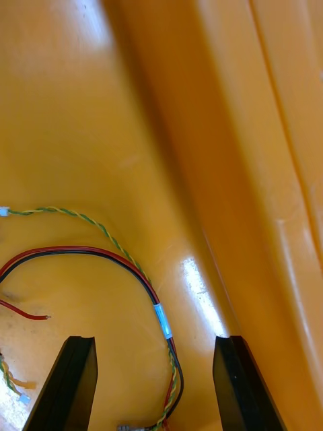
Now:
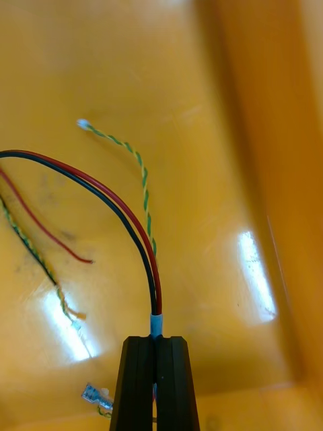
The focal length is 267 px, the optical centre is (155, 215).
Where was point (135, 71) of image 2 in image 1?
[73, 124]
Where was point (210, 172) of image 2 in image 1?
[154, 213]
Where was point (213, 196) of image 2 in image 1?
[159, 236]
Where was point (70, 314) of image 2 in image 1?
[16, 386]
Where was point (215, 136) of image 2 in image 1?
[155, 180]
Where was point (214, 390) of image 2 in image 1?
out of view
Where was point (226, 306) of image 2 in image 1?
[184, 341]
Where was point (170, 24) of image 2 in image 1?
[103, 83]
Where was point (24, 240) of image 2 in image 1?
out of view
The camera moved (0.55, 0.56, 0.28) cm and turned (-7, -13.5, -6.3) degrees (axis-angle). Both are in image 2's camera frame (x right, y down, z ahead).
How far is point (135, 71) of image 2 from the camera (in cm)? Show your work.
In image 1: (73, 124)
Lens distortion: small
With the camera's turn undone = (73, 124) rotated by (7, 13.5, 6.3) degrees = (148, 85)
Shift in y = 85 - 71 = 14 px
Pixels from centre = 85 - 215 = -130 px
Depth = (focal length · move down - pixels from centre · move ahead) / shift = (267 · 0.56 - (-130) · 0.28) / 14 = (149.52 - (-36.4)) / 14 = 185.92 / 14 = 13.3 cm
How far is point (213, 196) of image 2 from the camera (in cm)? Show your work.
In image 1: (159, 236)
Lens distortion: small
With the camera's turn undone = (159, 236) rotated by (7, 13.5, 6.3) degrees = (223, 207)
Shift in y = 207 - 196 = 11 px
Pixels from centre = 207 - 215 = -8 px
Depth = (focal length · move down - pixels from centre · move ahead) / shift = (267 · 0.56 - (-8) · 0.28) / 11 = (149.52 - (-2.24)) / 11 = 151.76 / 11 = 13.8 cm
